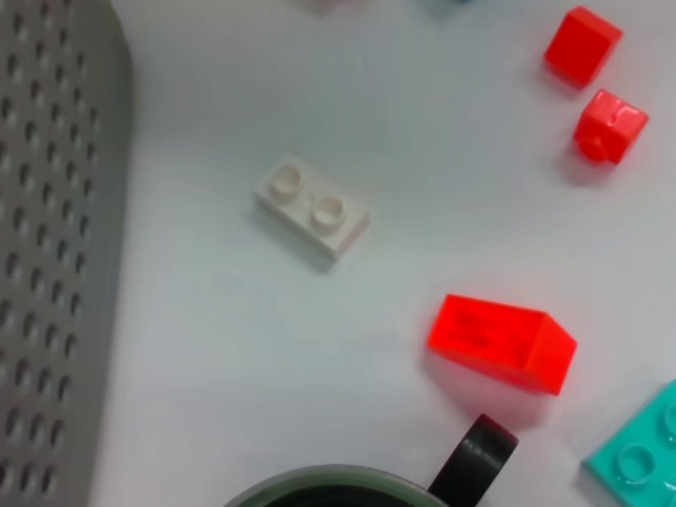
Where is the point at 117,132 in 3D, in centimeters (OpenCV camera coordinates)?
(-6.3, -3.5, 22.9)

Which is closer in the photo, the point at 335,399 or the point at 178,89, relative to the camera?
the point at 335,399

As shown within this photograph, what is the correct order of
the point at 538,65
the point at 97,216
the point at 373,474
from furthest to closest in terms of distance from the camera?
the point at 538,65 > the point at 97,216 > the point at 373,474

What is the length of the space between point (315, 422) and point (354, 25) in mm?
128

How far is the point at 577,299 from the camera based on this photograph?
0.224 meters

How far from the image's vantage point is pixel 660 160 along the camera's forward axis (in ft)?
0.769

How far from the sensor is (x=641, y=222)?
0.229 m

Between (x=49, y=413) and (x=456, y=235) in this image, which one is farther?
(x=456, y=235)

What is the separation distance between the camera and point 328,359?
22.5cm

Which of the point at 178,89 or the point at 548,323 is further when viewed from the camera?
the point at 178,89

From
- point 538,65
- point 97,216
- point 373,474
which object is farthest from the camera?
point 538,65

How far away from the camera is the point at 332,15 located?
26.2cm

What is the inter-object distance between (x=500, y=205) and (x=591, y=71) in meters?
0.048

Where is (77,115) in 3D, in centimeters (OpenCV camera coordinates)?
(-6.5, -3.5, 20.1)

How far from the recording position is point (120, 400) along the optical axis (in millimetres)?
228

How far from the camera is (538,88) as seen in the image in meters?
0.246

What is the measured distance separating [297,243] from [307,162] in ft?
0.088

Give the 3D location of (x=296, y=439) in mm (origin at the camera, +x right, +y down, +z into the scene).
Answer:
(-12, 51, 219)

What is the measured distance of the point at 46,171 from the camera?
7.19 inches

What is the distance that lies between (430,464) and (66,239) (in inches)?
4.34

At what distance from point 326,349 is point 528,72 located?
0.106 meters

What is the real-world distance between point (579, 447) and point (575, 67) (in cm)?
11.0

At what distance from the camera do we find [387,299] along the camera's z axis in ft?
0.752
